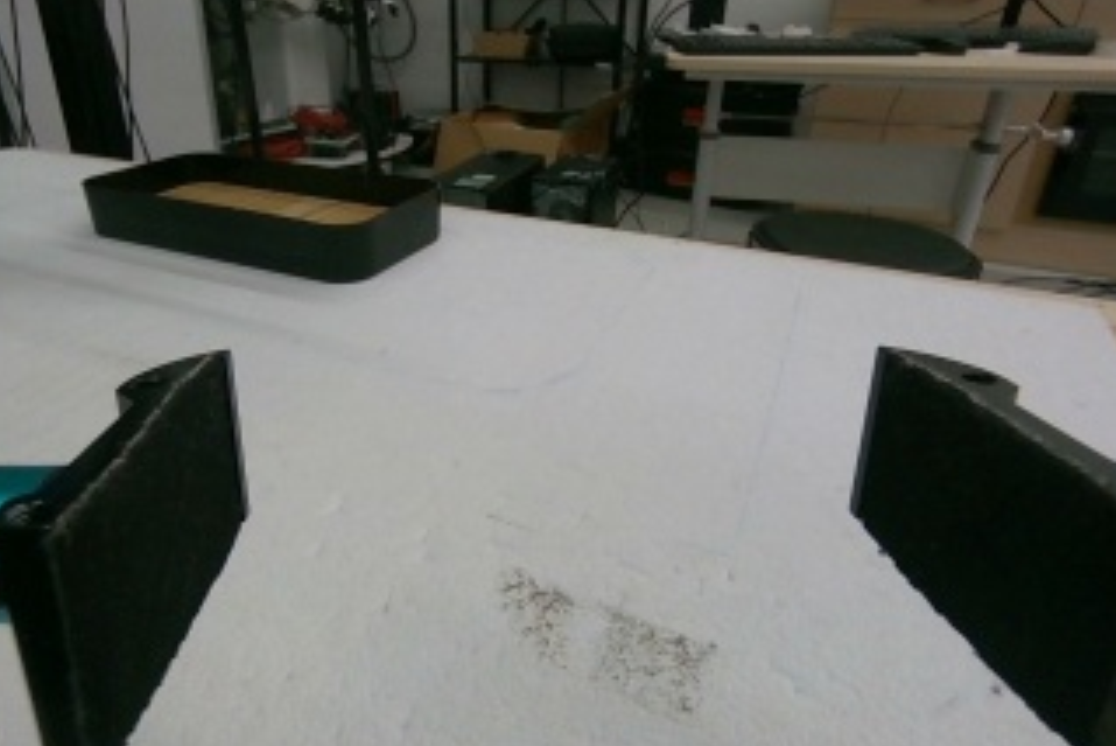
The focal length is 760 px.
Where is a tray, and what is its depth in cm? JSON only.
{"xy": [253, 243], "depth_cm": 38.7}
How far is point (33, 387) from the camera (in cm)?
28.2
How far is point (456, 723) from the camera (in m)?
0.156
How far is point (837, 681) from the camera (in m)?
0.163
